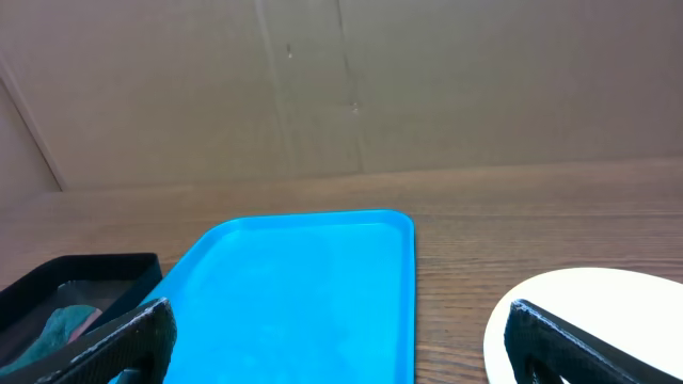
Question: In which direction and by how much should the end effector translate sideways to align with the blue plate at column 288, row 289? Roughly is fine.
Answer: Approximately 0.06 m left.

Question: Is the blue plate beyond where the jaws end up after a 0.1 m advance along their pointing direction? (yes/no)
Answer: yes

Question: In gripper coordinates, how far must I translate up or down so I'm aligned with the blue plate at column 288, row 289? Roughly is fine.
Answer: Move 0.19 m down.

